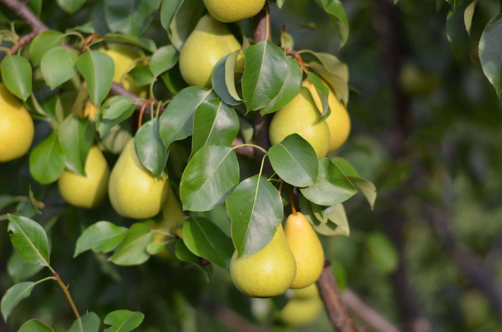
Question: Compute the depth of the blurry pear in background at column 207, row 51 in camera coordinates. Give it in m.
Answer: Around 0.72 m.

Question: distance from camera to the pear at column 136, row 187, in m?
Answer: 0.73 m from the camera.

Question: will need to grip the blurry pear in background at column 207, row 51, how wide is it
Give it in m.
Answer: Somewhere near 0.07 m.

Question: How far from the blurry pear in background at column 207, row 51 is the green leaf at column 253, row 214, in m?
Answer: Just about 0.19 m.

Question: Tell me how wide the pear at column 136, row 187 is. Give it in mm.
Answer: roughly 64 mm

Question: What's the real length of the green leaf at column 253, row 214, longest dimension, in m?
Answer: Maybe 0.08 m.

